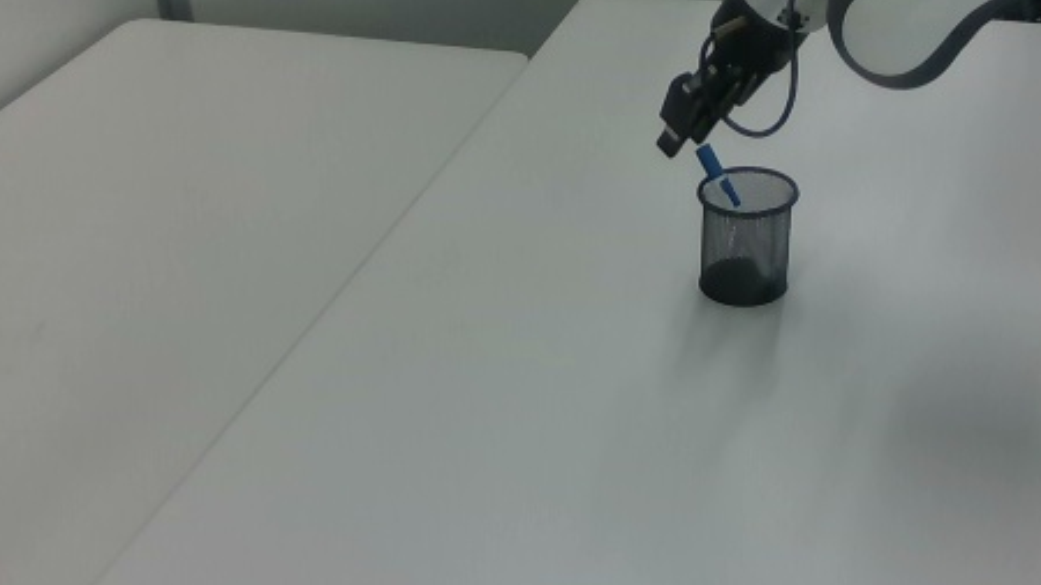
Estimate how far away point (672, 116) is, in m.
1.229
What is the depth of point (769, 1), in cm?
111.8
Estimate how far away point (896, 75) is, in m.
1.009
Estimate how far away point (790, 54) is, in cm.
117.2
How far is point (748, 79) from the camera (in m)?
1.226
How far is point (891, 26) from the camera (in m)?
0.984
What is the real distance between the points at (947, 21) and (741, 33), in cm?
21.8
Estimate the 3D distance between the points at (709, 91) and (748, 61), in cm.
5.2
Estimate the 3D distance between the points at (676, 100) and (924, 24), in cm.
26.9
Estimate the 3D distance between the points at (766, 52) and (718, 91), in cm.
6.6
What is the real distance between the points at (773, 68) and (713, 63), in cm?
5.0
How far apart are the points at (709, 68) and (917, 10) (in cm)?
24.6
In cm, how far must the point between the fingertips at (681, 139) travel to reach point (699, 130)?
2.0
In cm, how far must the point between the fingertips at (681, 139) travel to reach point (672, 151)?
2.7
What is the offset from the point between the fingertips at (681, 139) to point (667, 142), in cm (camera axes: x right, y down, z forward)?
-1.6, 0.7, -2.7
